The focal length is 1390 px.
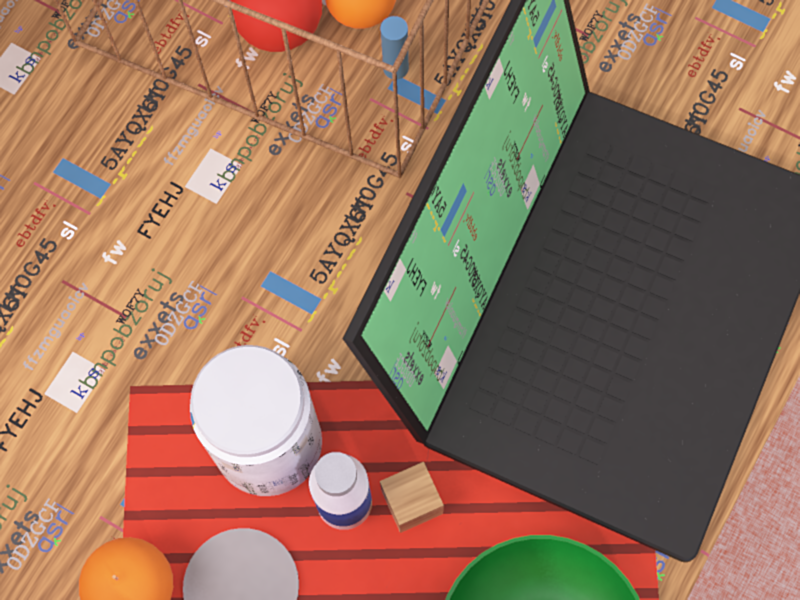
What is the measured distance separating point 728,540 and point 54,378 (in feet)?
3.036

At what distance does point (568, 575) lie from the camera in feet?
3.519

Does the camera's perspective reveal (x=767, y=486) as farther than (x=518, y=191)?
Yes

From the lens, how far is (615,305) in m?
1.143

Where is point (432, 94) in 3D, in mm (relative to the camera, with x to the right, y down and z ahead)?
(29, -182, 1224)

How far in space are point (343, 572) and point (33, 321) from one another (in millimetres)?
336

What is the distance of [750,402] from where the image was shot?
111.4cm

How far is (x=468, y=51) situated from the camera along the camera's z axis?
123.8cm

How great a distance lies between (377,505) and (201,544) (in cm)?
14.3

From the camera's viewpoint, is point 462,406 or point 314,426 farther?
point 462,406

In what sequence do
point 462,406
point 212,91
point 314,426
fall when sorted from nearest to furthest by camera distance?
1. point 314,426
2. point 462,406
3. point 212,91

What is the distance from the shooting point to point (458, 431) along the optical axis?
3.646ft

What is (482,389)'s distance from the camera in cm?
112.2

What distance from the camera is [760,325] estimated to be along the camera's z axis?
113.5 cm

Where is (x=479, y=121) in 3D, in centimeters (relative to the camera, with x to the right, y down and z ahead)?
(5.8, -12.9, 100.3)

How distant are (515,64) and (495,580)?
394mm

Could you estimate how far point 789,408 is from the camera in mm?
1768
